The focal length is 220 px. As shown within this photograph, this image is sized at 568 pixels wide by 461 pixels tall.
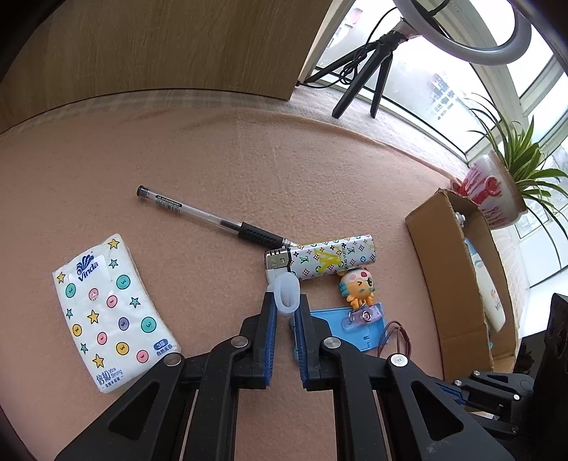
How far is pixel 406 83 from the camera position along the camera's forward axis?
0.384m

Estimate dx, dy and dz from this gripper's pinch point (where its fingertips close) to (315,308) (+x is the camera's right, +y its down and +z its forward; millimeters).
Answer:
(21, 12, 15)

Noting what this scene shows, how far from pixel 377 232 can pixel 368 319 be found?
95 millimetres

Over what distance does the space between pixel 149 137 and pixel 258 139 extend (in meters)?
0.109

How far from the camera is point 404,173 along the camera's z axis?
29.3 cm

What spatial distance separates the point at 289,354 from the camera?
126mm

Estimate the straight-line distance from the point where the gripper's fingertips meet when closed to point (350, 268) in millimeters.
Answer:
53

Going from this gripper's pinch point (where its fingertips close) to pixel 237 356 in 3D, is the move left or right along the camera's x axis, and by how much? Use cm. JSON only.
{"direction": "left", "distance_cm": 1.7}

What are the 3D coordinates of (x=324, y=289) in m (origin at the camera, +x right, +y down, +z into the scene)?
(0.029, 0.035, 0.155)

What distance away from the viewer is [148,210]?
0.131m

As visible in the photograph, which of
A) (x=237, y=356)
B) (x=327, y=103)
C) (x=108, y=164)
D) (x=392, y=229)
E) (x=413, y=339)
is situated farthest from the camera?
(x=327, y=103)

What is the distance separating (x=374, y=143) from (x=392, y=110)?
269 millimetres

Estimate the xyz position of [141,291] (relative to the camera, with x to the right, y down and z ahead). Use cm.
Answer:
(-7.1, 2.5, 8.9)

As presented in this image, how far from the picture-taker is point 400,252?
0.679 ft

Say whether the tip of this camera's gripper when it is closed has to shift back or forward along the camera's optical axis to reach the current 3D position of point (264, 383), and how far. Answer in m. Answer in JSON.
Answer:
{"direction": "back", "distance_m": 0.068}

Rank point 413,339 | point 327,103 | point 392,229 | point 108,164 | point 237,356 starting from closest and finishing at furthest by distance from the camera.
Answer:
point 237,356
point 108,164
point 413,339
point 392,229
point 327,103

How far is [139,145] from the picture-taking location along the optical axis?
0.150m

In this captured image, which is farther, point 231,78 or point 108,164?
point 231,78

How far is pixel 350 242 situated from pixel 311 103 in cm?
26.4

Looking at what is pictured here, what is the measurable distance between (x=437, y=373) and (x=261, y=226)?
0.769 feet

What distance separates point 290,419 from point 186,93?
338 mm

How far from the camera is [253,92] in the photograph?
24.5 cm

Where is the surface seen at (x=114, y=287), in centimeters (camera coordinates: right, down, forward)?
(-8.3, 2.2, 8.1)

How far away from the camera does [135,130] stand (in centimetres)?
15.4

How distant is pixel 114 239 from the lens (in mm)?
92

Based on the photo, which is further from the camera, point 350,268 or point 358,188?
point 358,188

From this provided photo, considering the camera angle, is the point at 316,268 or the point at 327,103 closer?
the point at 316,268
